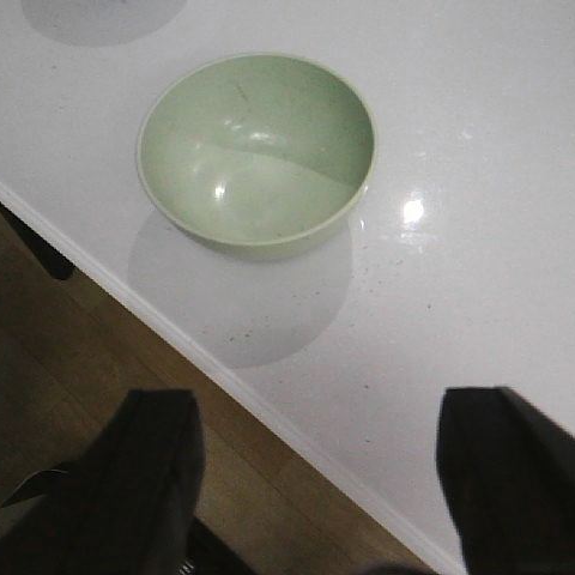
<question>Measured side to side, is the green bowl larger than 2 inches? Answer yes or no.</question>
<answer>yes</answer>
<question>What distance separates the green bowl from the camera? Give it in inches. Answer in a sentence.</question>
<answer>It's about 14.9 inches away.</answer>
